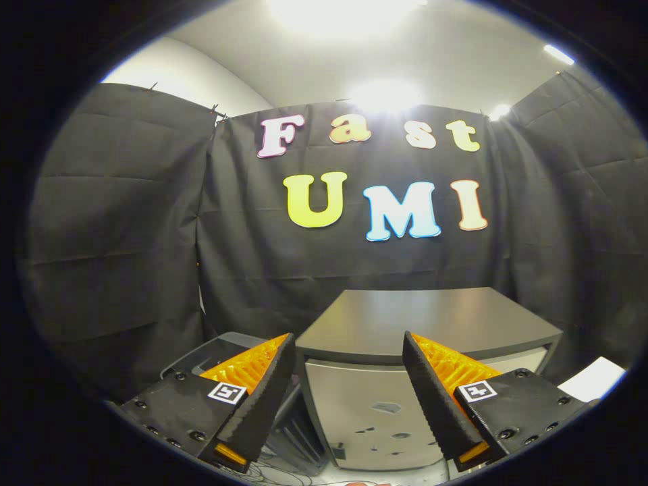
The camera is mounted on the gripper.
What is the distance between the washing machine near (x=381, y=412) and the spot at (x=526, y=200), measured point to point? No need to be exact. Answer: approx. 114 centimeters
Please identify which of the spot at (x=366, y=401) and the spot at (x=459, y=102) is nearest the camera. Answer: the spot at (x=366, y=401)
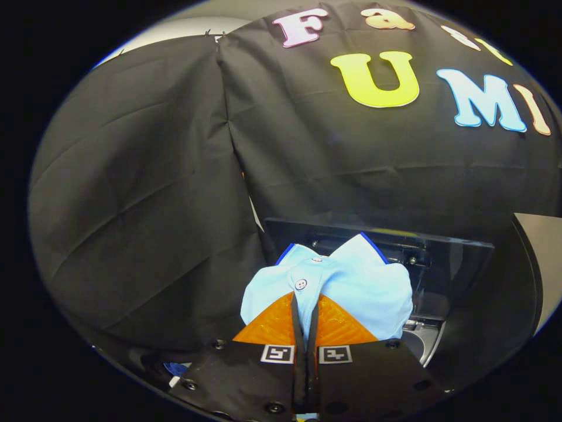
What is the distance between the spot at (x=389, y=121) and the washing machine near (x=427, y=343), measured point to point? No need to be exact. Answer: approx. 78 centimeters
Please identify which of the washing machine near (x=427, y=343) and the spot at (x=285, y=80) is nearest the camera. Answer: the washing machine near (x=427, y=343)
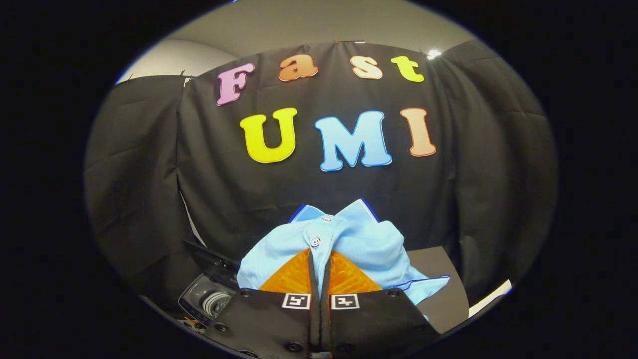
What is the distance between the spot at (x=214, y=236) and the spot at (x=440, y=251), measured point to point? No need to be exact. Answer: approx. 111 centimeters
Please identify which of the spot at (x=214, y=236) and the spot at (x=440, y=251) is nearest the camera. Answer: the spot at (x=440, y=251)
